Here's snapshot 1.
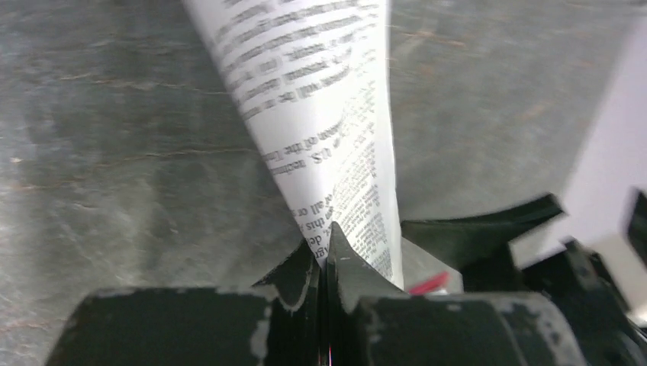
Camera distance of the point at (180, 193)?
6.3 inches or so.
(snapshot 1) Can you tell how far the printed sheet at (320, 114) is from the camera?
The camera is 4.3 inches from the printed sheet at (320, 114).
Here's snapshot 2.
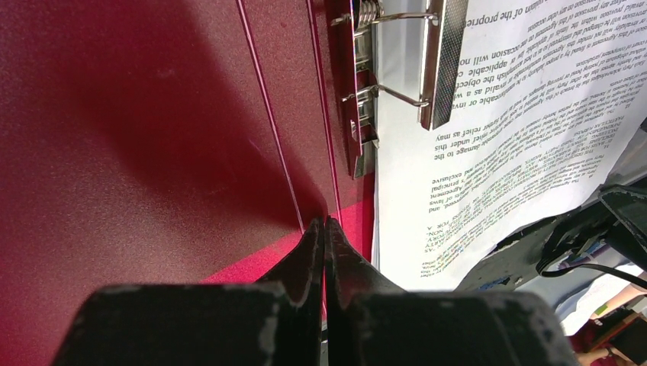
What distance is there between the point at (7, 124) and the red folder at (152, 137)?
It's about 1.2 inches.
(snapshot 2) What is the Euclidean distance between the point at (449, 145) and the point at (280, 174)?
Close to 2.7 inches.
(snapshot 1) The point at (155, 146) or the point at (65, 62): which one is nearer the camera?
It looks like the point at (65, 62) is nearer.
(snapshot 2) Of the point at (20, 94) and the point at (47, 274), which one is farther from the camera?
The point at (47, 274) lies farther out.
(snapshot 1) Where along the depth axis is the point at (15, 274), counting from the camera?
5.2 inches.
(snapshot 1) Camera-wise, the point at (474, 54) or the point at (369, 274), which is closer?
The point at (369, 274) is closest.
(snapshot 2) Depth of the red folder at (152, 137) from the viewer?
I'd estimate 3.7 inches.
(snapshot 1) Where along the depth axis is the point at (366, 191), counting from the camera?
About 7.2 inches.
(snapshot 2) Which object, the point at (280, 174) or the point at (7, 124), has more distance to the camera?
It would be the point at (280, 174).
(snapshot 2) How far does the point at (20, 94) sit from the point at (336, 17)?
Close to 3.1 inches.
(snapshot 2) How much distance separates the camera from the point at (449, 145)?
Somewhere near 5.3 inches.
